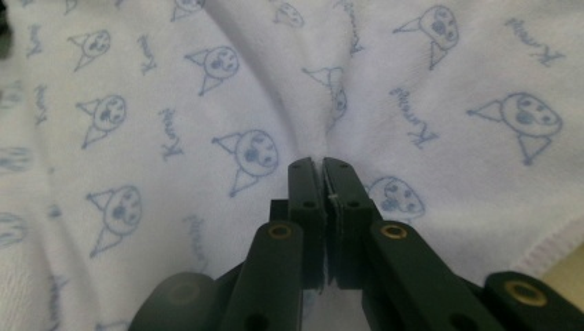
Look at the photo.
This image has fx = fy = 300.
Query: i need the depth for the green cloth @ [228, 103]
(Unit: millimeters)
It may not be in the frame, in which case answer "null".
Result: null
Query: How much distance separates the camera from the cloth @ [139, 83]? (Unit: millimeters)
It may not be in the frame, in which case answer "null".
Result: 141
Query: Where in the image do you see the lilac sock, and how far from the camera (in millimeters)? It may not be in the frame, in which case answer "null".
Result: null
